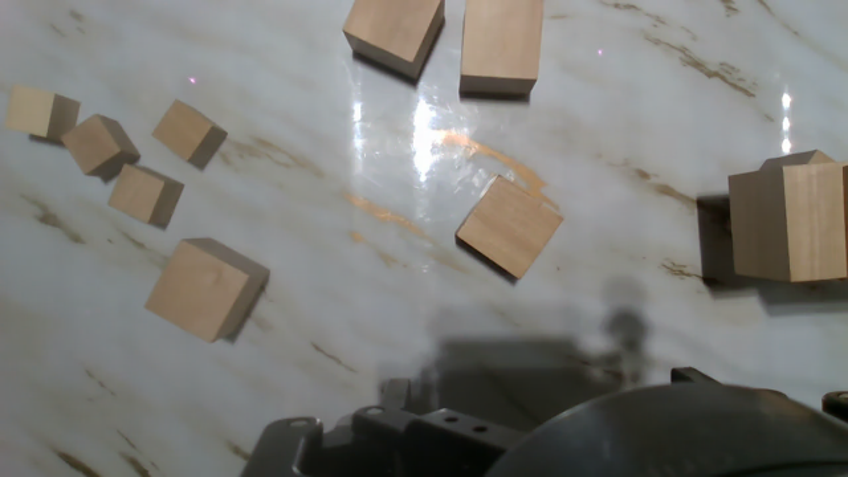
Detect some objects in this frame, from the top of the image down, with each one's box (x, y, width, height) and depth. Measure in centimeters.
- wooden block: [343, 0, 101, 80]; 37.4 cm
- wooden block: [460, 0, 83, 95]; 37.5 cm
- wooden block: [5, 85, 75, 57]; 39.7 cm
- wooden block: [152, 99, 76, 69]; 39.6 cm
- wooden block: [61, 115, 79, 65]; 39.7 cm
- wooden block: [729, 151, 119, 131]; 31.0 cm
- wooden block: [109, 164, 75, 64]; 39.6 cm
- wooden block: [456, 176, 107, 102]; 37.8 cm
- wooden block: [146, 238, 124, 104]; 38.0 cm

